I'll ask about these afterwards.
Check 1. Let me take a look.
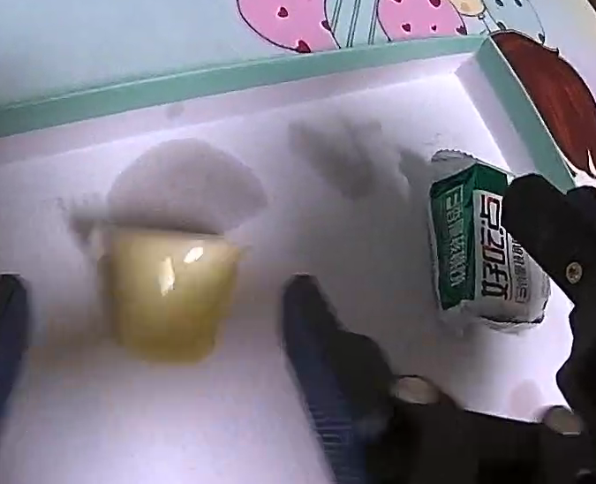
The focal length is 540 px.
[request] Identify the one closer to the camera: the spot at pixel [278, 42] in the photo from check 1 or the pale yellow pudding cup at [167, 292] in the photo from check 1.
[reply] The pale yellow pudding cup at [167, 292] in the photo from check 1.
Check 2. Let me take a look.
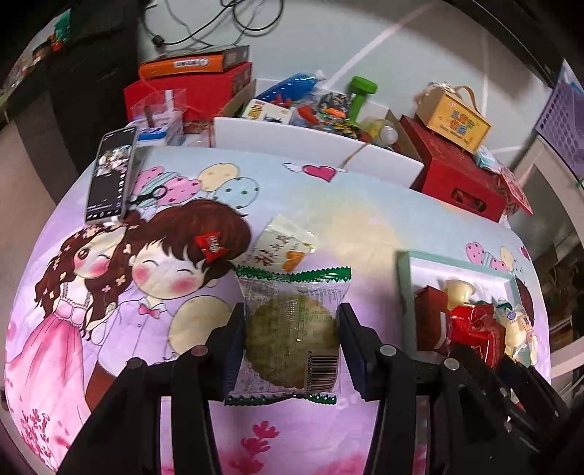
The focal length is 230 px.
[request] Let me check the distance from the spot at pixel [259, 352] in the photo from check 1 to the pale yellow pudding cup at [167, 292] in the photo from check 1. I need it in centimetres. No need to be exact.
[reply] Around 5 cm.
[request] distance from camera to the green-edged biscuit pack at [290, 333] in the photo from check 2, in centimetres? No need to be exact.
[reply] Around 11 cm.
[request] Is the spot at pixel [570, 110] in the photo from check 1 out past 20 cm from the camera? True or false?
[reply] True.
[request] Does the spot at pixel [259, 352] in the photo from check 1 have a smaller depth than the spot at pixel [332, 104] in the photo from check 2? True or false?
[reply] True.
